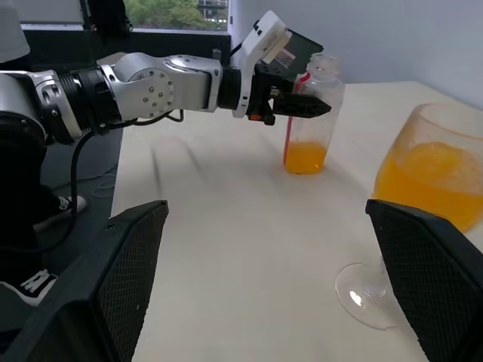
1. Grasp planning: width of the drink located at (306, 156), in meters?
0.055
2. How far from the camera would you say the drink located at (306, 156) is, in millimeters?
408
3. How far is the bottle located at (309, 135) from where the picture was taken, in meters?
0.390
